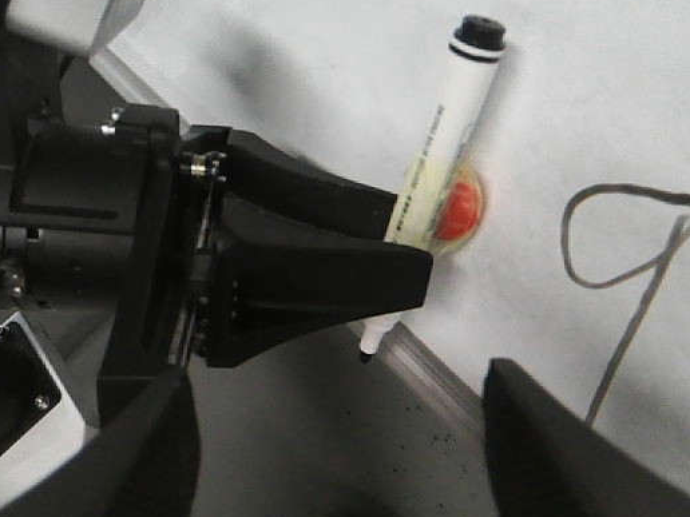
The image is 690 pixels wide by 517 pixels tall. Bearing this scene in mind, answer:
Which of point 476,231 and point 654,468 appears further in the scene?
point 476,231

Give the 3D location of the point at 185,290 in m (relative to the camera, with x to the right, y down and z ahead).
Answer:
(-0.045, 0.009, 0.185)

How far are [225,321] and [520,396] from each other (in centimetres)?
11.4

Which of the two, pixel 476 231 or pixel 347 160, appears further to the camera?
pixel 347 160

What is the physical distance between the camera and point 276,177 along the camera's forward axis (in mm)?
227

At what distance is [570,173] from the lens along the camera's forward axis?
0.20 meters

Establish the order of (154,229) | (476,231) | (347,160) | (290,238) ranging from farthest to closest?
1. (347,160)
2. (476,231)
3. (290,238)
4. (154,229)

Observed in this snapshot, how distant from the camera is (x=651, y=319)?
19.1 centimetres

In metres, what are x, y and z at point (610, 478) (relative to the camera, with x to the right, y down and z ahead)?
(0.030, 0.025, 0.076)

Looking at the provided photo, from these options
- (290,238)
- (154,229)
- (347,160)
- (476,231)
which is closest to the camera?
(154,229)

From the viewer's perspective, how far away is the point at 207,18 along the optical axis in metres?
0.32

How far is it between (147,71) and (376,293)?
249 mm

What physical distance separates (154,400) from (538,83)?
15.2cm

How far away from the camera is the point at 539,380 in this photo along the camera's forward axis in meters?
0.22

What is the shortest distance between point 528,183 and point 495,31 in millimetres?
49

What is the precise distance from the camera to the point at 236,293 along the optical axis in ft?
0.64

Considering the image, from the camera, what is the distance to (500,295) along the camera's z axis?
0.744 ft

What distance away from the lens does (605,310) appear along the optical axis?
0.20 metres

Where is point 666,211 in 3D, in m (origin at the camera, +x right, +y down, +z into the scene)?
(0.087, -0.013, 0.181)

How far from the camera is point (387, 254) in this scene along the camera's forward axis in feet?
0.66

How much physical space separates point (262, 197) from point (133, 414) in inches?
5.62

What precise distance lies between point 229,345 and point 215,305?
1.4 centimetres

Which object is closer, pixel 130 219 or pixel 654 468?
pixel 130 219
